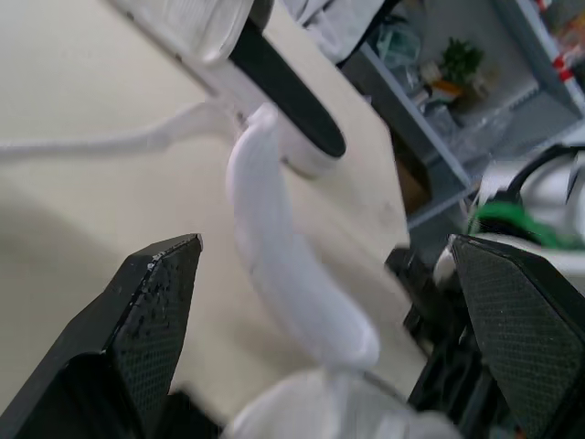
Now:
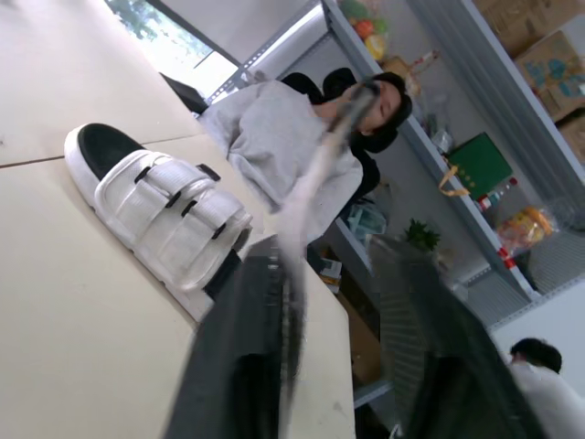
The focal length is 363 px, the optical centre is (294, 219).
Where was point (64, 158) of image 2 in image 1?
out of view
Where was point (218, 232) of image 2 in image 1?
out of view
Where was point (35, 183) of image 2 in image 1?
out of view
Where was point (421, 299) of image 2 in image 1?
on the gripper
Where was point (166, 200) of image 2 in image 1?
out of view
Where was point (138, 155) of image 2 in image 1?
out of view
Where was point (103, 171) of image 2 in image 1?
out of view
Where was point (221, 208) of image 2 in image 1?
out of view
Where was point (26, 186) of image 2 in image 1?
out of view
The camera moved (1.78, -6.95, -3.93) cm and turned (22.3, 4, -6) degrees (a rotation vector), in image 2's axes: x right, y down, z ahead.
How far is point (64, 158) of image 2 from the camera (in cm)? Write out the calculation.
In image 1: out of view, so can't triangulate
Estimated depth ~ 27.4 cm
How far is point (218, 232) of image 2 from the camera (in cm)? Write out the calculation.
In image 1: out of view, so can't triangulate
Estimated depth ~ 27.7 cm
